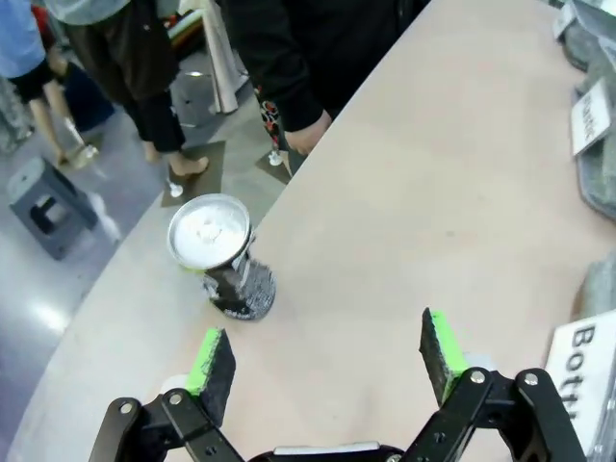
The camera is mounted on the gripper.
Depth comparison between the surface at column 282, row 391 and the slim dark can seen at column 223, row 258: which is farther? surface at column 282, row 391
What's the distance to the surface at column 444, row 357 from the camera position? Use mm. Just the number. 108
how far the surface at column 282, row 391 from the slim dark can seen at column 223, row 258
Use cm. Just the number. 12.0
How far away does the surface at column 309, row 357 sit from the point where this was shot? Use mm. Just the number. 261
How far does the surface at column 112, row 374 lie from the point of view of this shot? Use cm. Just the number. 110.6
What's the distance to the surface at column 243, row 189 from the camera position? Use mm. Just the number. 1531
